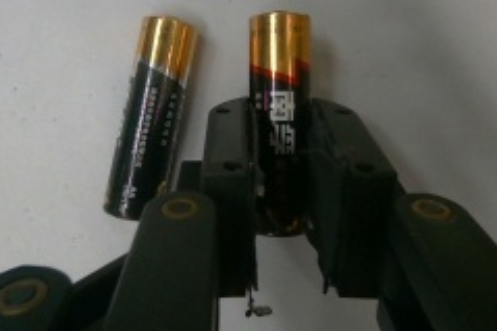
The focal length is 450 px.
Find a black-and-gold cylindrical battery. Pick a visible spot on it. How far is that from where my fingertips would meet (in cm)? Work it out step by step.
Where the fingertips would meet: pixel (270, 140), depth ≈ 11.2 cm
Black-and-gold cylindrical battery: pixel (165, 46), depth ≈ 10.9 cm
Forward = object depth - fingertip depth = 10.9 - 11.2 = -0.3 cm
Right of the fingertips ≈ -2.5 cm
Down from the fingertips ≈ -2.3 cm
Total distance = √(forward² + right² + down²) = √((-0.3)² + (-2.5)² + (-2.3)²) = 3.4 cm
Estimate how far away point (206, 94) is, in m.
0.120
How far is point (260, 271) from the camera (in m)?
0.118
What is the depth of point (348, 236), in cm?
7.3
